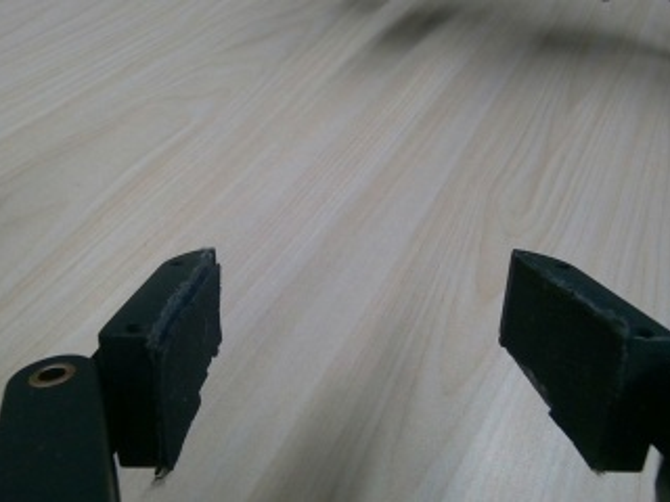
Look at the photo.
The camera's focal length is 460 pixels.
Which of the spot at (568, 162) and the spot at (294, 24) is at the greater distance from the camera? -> the spot at (294, 24)
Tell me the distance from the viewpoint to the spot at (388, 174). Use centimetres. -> 21.8 centimetres
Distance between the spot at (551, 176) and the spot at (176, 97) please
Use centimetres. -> 19.6 centimetres
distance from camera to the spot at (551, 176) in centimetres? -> 22.8 centimetres
